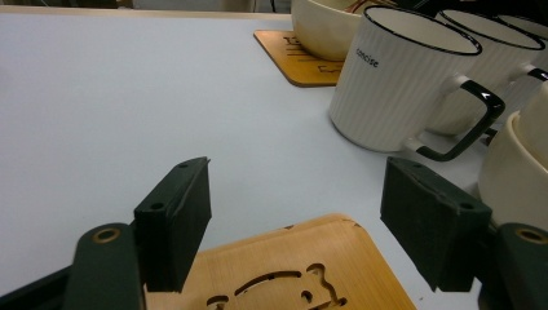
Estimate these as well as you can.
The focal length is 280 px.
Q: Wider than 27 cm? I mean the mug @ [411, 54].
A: No.
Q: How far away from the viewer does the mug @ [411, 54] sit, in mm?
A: Roughly 184 mm.
